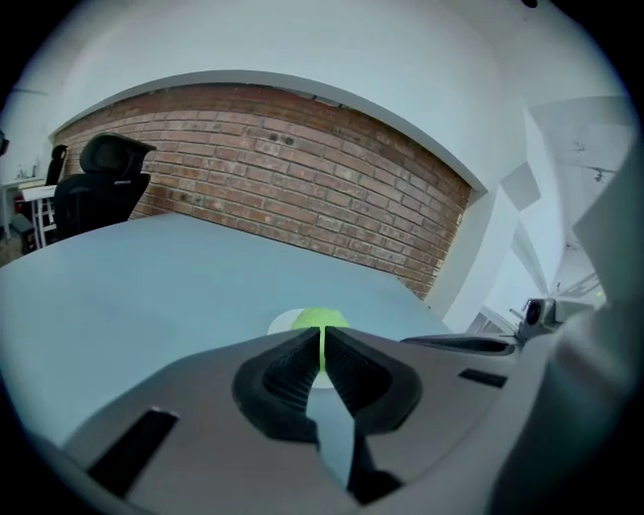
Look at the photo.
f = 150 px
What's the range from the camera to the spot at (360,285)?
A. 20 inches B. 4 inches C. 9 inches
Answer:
A
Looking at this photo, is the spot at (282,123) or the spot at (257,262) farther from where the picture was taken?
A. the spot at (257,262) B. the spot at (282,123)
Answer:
B
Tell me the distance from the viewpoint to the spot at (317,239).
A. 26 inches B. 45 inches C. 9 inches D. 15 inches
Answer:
A
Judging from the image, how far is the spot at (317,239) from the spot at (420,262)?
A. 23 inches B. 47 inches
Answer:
A
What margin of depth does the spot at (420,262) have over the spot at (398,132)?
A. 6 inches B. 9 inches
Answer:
B
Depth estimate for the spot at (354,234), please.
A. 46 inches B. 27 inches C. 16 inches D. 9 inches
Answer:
B
